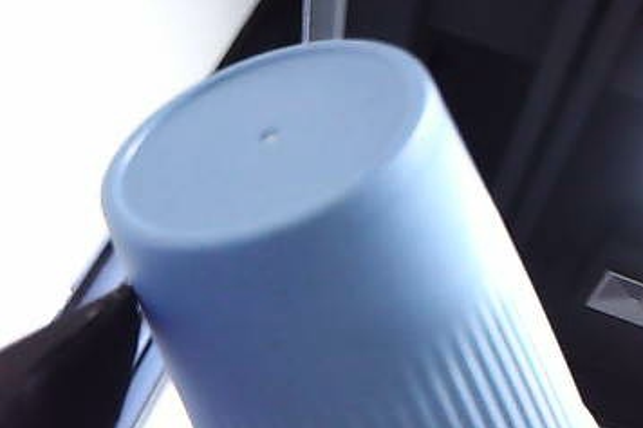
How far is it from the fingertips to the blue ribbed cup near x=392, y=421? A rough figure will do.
Around 3 cm.
